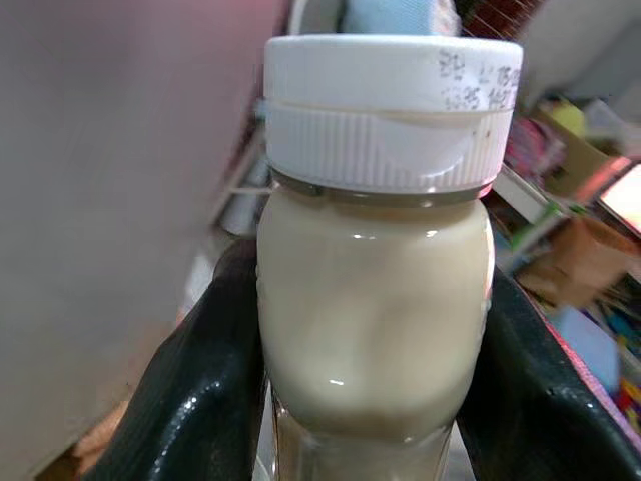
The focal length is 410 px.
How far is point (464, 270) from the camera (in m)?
0.059
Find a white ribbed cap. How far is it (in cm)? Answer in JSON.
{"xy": [384, 114], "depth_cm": 5.5}
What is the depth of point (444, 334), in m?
0.058
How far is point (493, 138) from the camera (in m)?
0.061
